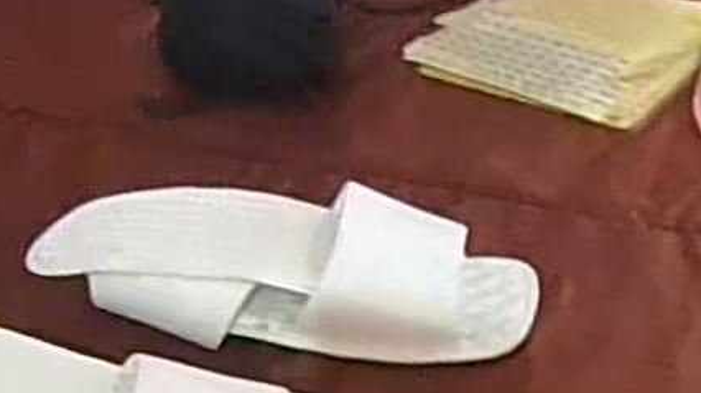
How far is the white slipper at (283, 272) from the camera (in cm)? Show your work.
Edges: (29, 246), (540, 292)
Real size across the line of sight ~ 27.8 cm
Size in the image = sqrt((540 - 29)**2 + (292 - 246)**2) = 513 px
Focal length ~ 1180 px
Depth = focal length * real size / size in the image = 1180 * 27.8 / 513 = 63.9 cm
